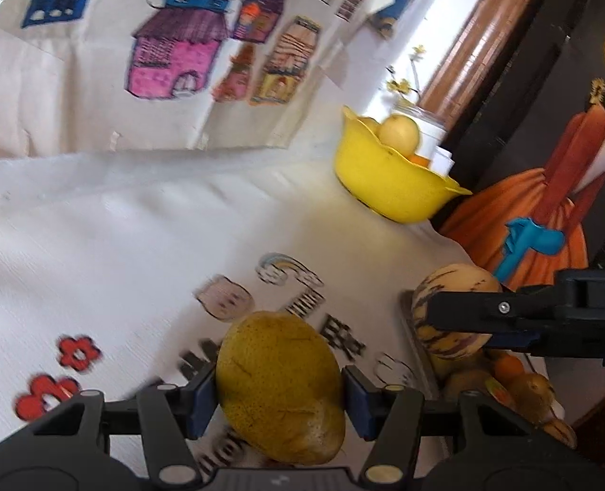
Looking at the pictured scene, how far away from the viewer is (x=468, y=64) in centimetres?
49.2

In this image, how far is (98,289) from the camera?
16.4 cm

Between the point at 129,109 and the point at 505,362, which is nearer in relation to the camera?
the point at 129,109

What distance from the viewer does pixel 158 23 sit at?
0.178 meters

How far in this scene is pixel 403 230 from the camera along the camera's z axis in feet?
1.630

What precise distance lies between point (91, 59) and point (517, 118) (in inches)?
33.74

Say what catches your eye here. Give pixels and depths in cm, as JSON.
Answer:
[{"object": "dark painted panel", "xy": [561, 171], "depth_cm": 75.4}, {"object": "yellow-green mango", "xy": [280, 387], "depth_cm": 11.6}]

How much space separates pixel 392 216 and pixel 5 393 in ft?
1.520

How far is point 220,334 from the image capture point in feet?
0.610

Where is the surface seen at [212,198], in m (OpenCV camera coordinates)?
(-0.079, -0.042, 0.301)

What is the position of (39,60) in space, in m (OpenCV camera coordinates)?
(-0.134, -0.104, 0.128)

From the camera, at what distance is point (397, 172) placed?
42.4 cm

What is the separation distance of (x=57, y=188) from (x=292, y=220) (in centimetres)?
21.6

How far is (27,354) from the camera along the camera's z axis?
4.47 inches

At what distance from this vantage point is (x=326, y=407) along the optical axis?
0.117 metres

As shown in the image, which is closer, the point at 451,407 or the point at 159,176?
the point at 451,407

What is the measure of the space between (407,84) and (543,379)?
0.446m

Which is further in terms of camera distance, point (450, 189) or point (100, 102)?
point (450, 189)
